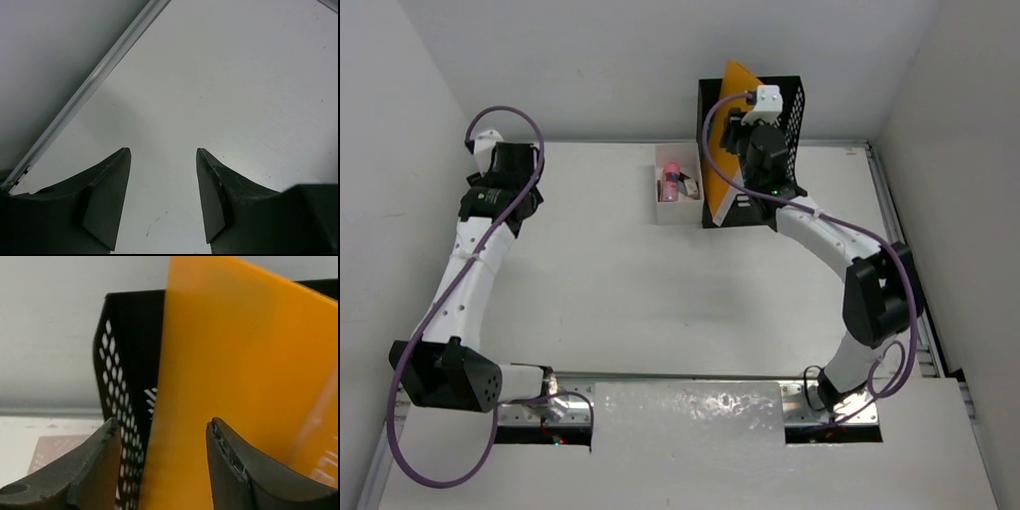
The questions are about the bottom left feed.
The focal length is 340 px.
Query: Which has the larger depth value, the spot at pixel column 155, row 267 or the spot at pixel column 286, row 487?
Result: the spot at pixel column 155, row 267
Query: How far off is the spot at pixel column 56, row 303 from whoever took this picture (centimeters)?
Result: 47 cm
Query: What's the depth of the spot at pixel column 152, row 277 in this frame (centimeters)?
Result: 43 cm
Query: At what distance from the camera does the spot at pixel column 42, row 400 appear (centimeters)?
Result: 62 cm
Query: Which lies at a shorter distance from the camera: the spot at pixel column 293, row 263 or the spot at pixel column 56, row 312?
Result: the spot at pixel column 293, row 263
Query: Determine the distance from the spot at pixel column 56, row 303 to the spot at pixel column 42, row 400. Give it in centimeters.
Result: 22 cm
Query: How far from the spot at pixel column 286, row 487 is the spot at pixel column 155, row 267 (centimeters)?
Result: 39 cm
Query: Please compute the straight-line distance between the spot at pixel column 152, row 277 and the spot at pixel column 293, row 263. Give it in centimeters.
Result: 17 cm
